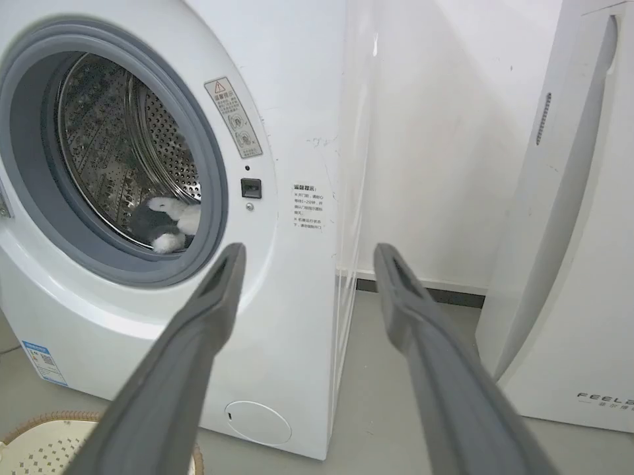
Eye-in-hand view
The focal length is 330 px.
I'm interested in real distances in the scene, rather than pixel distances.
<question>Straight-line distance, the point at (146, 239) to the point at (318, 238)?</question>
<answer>369 millimetres</answer>
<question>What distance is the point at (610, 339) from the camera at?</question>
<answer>501 millimetres</answer>
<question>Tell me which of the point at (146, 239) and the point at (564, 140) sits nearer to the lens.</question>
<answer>the point at (564, 140)</answer>
